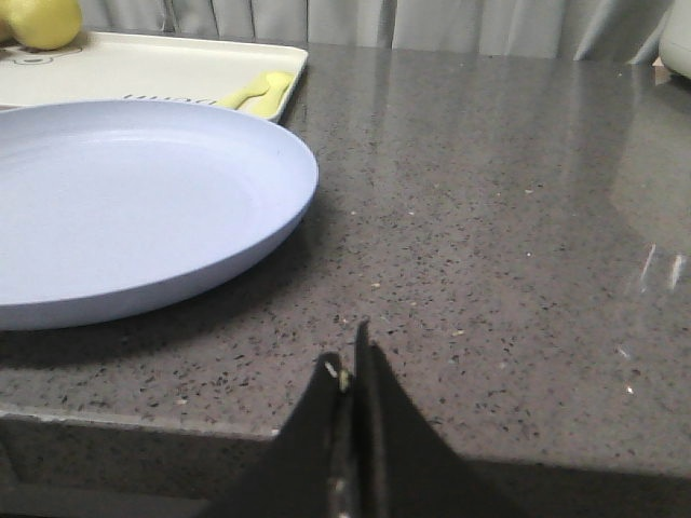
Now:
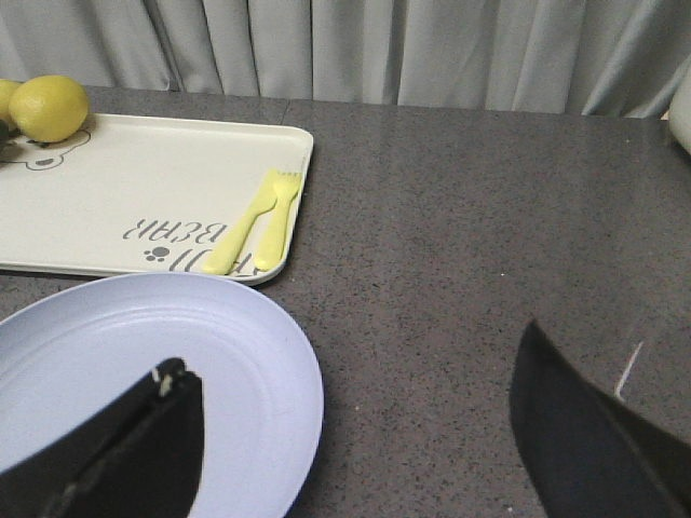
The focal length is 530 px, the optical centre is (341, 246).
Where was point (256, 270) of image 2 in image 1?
hidden
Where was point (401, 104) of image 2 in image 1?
[395, 47]
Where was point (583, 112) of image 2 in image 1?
[575, 58]
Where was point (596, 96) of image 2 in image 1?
[586, 42]
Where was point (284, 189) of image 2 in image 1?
[277, 79]
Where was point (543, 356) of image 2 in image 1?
on the gripper
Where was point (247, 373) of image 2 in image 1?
[236, 184]
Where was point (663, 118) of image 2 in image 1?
[654, 64]
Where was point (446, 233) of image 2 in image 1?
[443, 118]
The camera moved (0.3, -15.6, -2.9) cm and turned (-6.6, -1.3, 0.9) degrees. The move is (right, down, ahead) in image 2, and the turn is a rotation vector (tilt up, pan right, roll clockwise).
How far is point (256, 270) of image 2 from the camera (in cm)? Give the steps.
In image 1: hidden, so can't triangulate
Estimated depth ~ 42.8 cm
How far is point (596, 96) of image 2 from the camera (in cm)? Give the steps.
In image 1: (586, 42)
Lens distortion: small
Without the rotation = (586, 42) rotated by (6.6, 1.3, -0.9) degrees = (611, -39)
Parallax in y = -39 - 96 = -135 px
Pixels from centre = -39 - 246 = -285 px
Depth = (focal length * move down - pixels from centre * move ahead) / parallax = (530 * (-15.6) - (-285) * (-2.9)) / (-135) = (-8268 - 826.5) / (-135) = -9094.5 / (-135) = 67.4 cm
